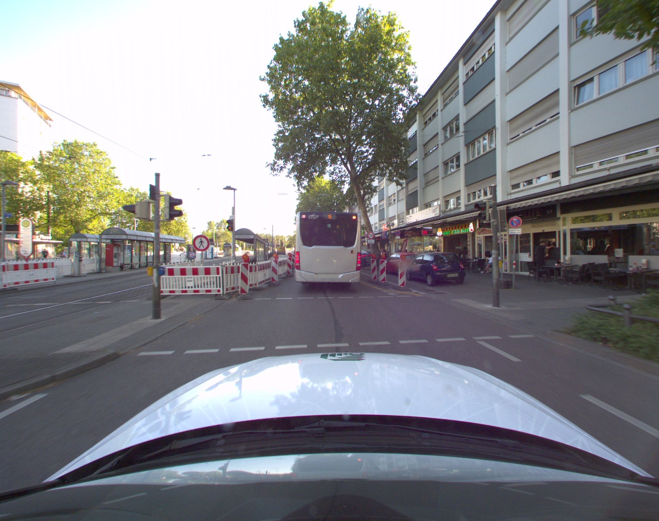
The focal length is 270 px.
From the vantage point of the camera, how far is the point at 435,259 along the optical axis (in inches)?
474

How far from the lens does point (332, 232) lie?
9901 mm

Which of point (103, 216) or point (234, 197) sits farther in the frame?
point (103, 216)

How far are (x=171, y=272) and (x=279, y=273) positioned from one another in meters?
12.7

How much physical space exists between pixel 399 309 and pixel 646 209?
1024 centimetres

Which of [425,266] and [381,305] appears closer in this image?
[381,305]

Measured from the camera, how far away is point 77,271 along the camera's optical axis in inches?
638

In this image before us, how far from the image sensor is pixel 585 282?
413 inches

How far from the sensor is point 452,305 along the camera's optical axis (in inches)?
303

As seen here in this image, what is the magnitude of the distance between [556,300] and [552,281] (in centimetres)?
446

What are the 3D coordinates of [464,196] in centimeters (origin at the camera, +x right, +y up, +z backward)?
(939, 440, -1828)

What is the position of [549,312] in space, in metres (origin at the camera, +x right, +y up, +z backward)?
(5.42, -1.25, -6.52)

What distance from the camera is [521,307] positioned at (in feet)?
23.7

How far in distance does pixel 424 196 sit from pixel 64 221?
51.2m

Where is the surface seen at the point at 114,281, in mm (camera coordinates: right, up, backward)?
(-11543, -1101, -15047)

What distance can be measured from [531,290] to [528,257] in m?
5.89

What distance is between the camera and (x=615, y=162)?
391 inches

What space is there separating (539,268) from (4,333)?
17738mm

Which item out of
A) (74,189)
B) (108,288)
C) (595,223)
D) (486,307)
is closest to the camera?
(486,307)

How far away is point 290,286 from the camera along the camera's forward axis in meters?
12.3

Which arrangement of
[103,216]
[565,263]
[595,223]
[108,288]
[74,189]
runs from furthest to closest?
[103,216]
[74,189]
[108,288]
[565,263]
[595,223]

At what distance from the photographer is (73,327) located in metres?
5.74

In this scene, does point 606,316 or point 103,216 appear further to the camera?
point 103,216
